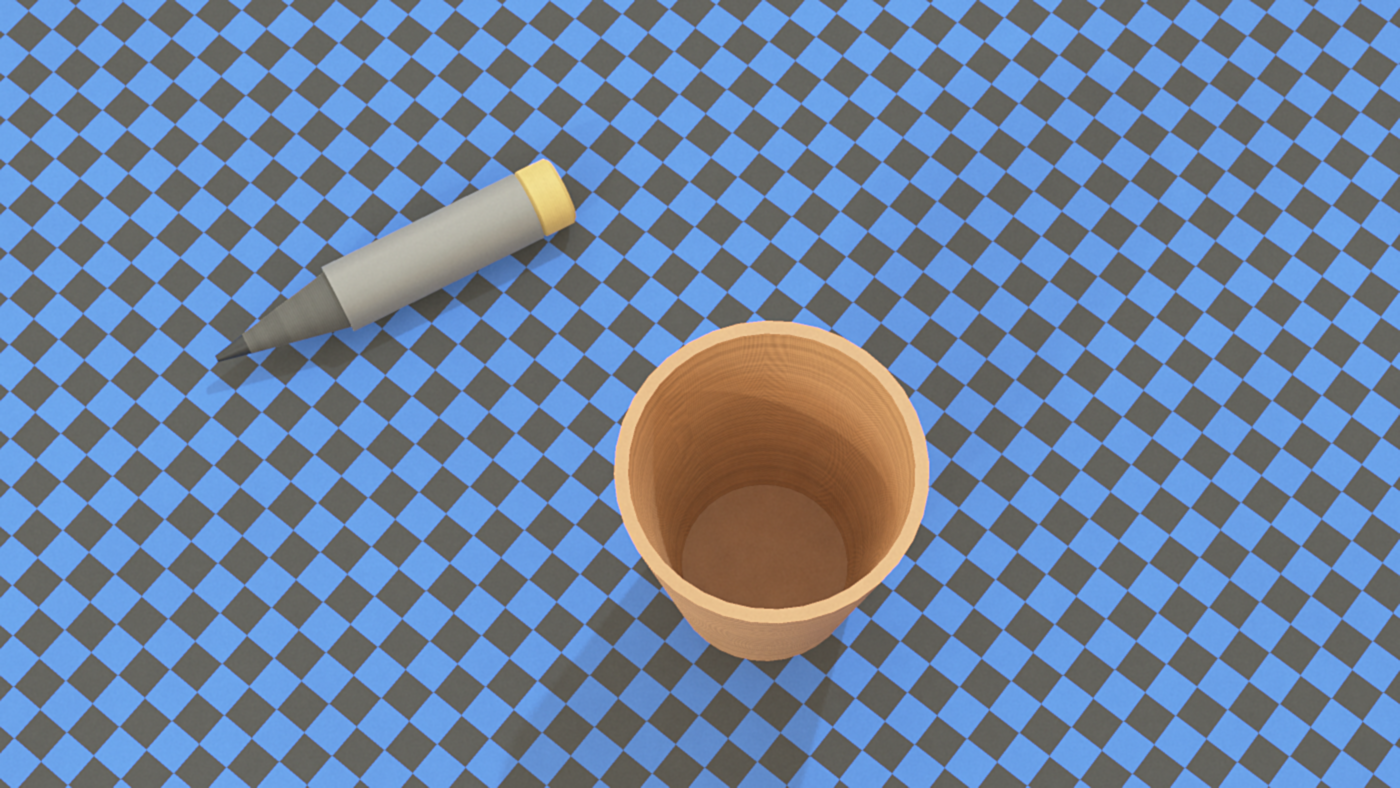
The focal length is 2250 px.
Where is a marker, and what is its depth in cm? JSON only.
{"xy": [417, 260], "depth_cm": 58.3}
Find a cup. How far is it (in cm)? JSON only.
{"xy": [770, 483], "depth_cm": 57.6}
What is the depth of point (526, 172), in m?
0.591
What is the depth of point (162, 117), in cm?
61.6
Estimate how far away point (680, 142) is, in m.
0.612
